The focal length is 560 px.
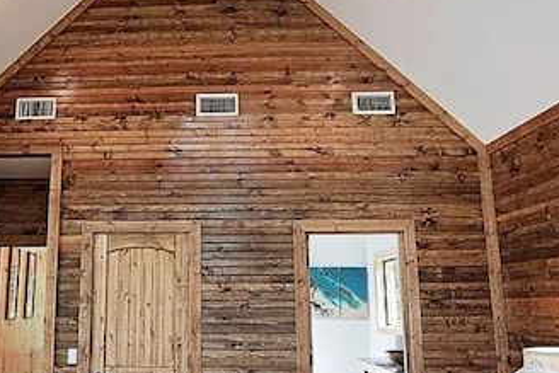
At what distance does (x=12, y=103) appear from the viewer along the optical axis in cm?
467

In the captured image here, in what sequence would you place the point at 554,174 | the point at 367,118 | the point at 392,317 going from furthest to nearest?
the point at 392,317 > the point at 367,118 > the point at 554,174

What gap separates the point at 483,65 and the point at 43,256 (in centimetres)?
685

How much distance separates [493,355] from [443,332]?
406 mm

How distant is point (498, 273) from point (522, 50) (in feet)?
6.05

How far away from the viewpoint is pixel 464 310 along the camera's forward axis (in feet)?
16.1

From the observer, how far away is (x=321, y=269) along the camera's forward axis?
26.7 ft

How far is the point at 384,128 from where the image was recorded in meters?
5.10

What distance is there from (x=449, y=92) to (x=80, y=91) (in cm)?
310

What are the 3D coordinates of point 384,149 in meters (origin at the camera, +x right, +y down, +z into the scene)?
(0.86, -0.32, 5.07)

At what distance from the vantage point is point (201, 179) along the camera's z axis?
4784 mm

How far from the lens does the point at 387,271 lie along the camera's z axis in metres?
7.50

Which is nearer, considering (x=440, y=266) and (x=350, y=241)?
(x=440, y=266)

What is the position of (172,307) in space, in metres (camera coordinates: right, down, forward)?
(-0.89, 1.01, 4.56)

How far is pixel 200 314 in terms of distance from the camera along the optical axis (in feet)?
15.0

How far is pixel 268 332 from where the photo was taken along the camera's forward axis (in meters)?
4.60

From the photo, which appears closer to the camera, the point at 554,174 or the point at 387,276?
the point at 554,174

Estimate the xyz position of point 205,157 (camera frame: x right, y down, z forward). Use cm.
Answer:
(-65, -25, 482)

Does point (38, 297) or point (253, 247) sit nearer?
point (253, 247)

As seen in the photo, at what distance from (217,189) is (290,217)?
66 centimetres

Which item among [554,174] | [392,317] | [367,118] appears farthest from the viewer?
[392,317]

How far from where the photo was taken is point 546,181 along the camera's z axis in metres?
4.40

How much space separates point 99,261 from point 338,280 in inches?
169
